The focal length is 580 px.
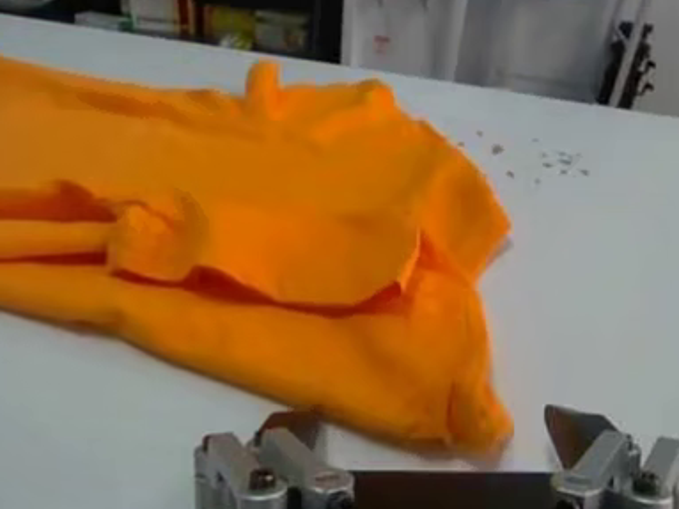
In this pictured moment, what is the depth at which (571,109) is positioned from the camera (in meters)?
0.543

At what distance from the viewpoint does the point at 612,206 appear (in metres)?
0.387

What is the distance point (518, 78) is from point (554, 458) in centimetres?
179.8

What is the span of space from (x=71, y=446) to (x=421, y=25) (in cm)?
142.4

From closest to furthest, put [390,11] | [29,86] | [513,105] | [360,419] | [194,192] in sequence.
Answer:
[360,419]
[194,192]
[29,86]
[513,105]
[390,11]

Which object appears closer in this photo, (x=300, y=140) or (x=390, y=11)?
(x=300, y=140)

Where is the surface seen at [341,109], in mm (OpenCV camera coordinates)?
(3, -116, 473)

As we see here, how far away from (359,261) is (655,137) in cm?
36.4

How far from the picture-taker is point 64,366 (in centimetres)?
24.8

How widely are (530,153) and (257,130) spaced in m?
0.212

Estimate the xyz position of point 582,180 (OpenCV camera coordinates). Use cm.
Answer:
(18.2, -5.6, 41.8)

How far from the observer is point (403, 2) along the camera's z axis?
1.424m

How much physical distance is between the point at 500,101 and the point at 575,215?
0.212 m

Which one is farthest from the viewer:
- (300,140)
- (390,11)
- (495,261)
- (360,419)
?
(390,11)

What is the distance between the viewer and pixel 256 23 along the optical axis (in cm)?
176.3

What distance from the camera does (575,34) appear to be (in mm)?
1714

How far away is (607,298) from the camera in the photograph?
300 millimetres

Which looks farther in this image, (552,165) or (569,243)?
(552,165)

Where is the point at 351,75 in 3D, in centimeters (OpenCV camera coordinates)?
(1.4, -17.4, 57.4)

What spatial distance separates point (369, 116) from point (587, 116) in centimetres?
22.0

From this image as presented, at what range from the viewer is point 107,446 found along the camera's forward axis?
0.216 m

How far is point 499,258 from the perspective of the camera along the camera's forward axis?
32.7cm

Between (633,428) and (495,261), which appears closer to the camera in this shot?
(633,428)
